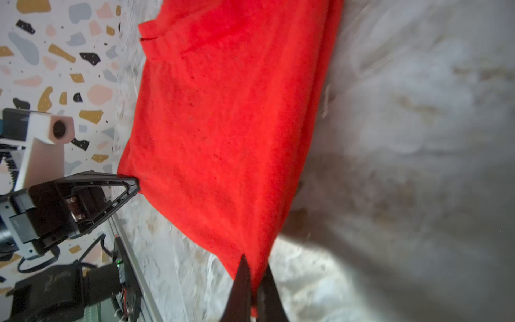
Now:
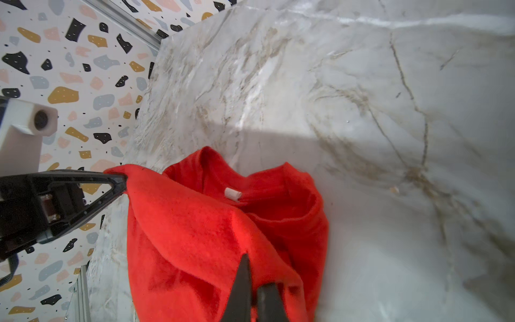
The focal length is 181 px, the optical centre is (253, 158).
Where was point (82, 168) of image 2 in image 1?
[78, 95]
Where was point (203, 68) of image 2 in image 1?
out of view
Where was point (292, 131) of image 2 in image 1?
out of view
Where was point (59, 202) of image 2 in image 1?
moved
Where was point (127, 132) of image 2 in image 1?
[115, 53]
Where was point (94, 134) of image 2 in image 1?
[80, 55]
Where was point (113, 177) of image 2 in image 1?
moved
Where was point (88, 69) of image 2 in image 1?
out of view
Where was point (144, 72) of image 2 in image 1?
out of view
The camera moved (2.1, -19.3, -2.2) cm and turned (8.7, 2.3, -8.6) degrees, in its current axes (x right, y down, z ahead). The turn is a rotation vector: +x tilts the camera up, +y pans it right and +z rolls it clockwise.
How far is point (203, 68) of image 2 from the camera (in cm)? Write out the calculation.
Same point in image 1: out of view, so can't triangulate
Depth by eye ≈ 33.3 cm
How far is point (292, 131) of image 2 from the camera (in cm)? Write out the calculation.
Same point in image 1: out of view, so can't triangulate
Depth by eye ≈ 18.0 cm
